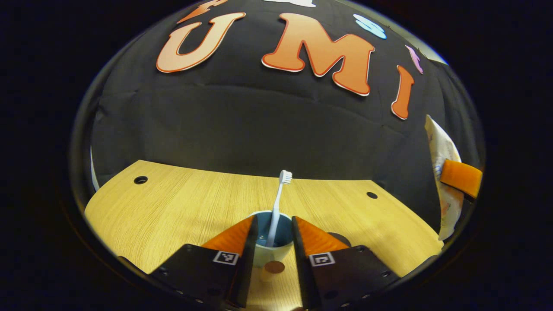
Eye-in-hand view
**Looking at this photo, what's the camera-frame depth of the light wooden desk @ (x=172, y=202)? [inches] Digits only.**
9.9

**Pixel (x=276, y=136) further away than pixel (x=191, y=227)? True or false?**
True

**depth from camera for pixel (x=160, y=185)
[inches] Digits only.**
11.4

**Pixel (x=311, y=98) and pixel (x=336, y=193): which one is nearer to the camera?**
pixel (x=311, y=98)

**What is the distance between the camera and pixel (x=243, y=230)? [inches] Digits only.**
4.4

